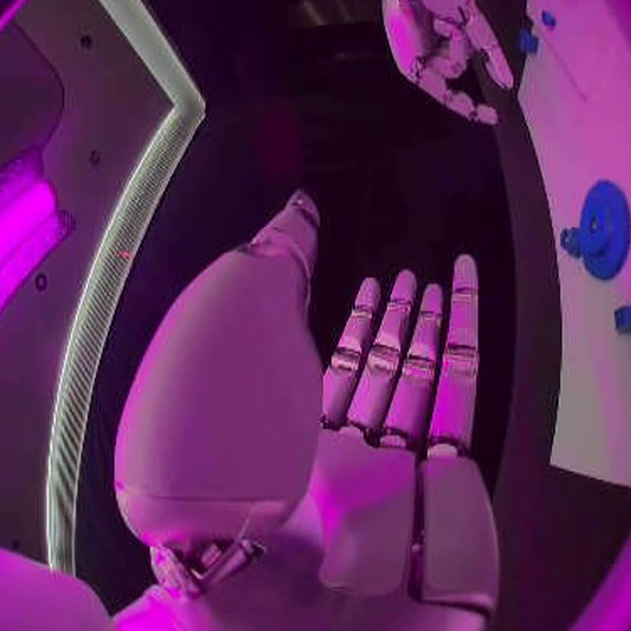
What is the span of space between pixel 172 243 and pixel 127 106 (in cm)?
79.4

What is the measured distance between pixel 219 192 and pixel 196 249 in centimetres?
23.4

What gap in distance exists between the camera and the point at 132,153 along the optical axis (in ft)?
2.872

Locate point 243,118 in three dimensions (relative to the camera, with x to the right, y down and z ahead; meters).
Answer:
(-0.384, -0.864, 1.026)

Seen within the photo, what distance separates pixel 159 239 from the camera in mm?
927

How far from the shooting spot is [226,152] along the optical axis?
963 mm

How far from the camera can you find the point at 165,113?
3.320 ft

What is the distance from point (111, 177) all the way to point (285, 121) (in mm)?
941

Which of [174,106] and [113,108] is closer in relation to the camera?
[113,108]

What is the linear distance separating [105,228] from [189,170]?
526mm

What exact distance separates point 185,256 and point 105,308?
0.551 m

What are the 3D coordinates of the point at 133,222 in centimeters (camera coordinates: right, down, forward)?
(-96.0, -38.3, 92.9)

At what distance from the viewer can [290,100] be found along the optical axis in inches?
36.47

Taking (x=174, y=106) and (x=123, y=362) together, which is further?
(x=174, y=106)

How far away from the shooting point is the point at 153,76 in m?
0.872

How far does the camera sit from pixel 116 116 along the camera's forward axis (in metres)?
0.743

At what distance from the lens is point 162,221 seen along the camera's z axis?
969 millimetres

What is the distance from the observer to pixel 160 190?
1048 millimetres

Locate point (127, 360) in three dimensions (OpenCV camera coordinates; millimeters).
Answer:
(-804, 174, 771)

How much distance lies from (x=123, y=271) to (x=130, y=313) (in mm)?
229
